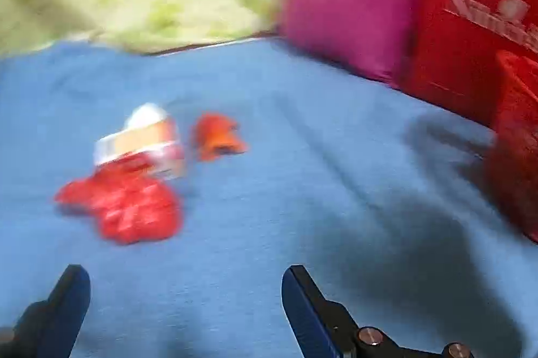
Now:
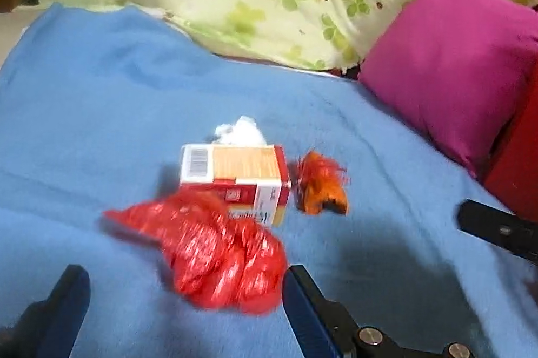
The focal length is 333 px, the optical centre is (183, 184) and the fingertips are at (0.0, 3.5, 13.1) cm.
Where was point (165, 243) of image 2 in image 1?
[92, 208]
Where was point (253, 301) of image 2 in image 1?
[152, 230]
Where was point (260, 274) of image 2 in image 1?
[150, 210]
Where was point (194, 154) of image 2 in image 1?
[108, 142]
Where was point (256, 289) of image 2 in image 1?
[151, 221]
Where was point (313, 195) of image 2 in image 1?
[207, 146]
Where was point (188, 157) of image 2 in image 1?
[104, 146]
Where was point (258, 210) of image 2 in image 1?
[162, 168]
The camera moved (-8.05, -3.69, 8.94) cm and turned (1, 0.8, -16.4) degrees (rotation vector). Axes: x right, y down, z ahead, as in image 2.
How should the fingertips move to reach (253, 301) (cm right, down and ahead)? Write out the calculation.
Same point in image 1: (152, 230)
Lens distortion: small
With the camera's turn undone = (152, 230) rotated by (-1, -0.8, 16.4) degrees = (135, 225)
Disparity in x = 135 - 253 = -118 px
Pixels from centre = 135 - 183 = -48 px
Depth = (focal length × move right - pixels from centre × move ahead) / disparity = (333 × (-8.05) - (-48) × 8.94) / (-118) = (-2680.65 - (-429.12)) / (-118) = -2251.53 / (-118) = 19.1 cm
Right of the camera ≈ 4.2 cm
Down from the camera ≈ 7.1 cm
Offset = (right, down, depth) - fingertips = (4.2, 7.1, 19.1) - (0.0, 3.5, 13.1) = (4.2, 3.6, 6.0) cm
If I closed now, would that point be between the fingertips? no
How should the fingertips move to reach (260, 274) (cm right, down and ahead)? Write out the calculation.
Same point in image 1: (150, 210)
Lens distortion: small
With the camera's turn undone = (150, 210) rotated by (-1, -0.8, 16.4) degrees = (138, 205)
Disparity in x = 138 - 260 = -122 px
Pixels from centre = 138 - 183 = -45 px
Depth = (focal length × move right - pixels from centre × move ahead) / disparity = (333 × (-8.05) - (-45) × 8.94) / (-122) = (-2680.65 - (-402.3)) / (-122) = -2278.35 / (-122) = 18.7 cm
Right of the camera ≈ 4.5 cm
Down from the camera ≈ 5.3 cm
Offset = (right, down, depth) - fingertips = (4.5, 5.3, 18.7) - (0.0, 3.5, 13.1) = (4.5, 1.8, 5.6) cm
If I closed now, would that point be between the fingertips? no
